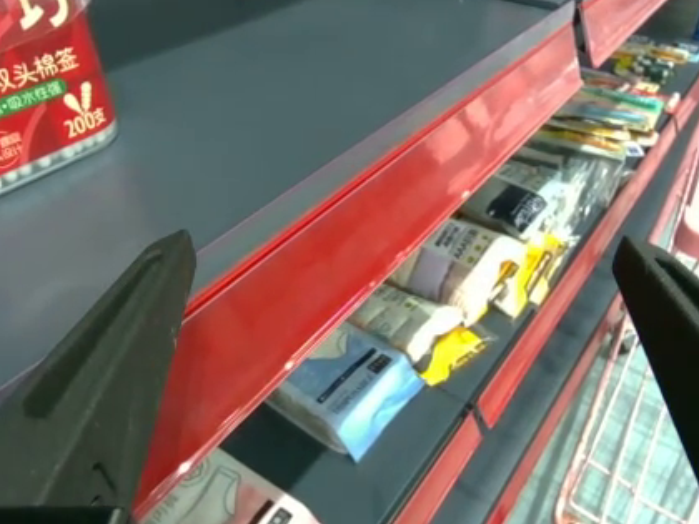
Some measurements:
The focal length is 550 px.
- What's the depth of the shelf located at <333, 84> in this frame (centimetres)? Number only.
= 24.7
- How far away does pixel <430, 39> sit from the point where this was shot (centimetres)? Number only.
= 28.6
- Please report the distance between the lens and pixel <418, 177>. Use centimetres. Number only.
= 22.1
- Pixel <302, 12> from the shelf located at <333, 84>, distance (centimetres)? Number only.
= 11.2
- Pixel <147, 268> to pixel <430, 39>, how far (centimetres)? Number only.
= 22.3
